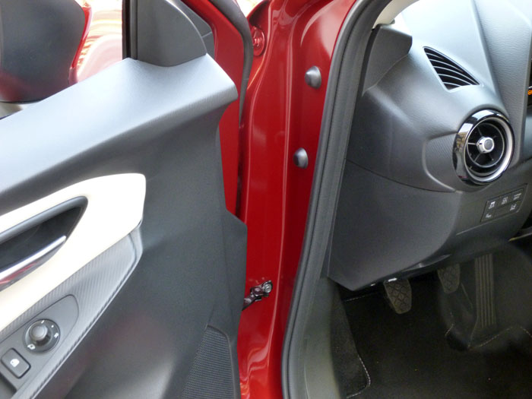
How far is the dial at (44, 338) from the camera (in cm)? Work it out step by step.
Edges: (25, 336), (60, 336)
True span ≈ 3.4 cm
Apparent span = 60 - 25 = 35 px
Focal length ≈ 850 px
Depth = focal length * true span / apparent span = 850 * 3.4 / 35 = 82.6 cm
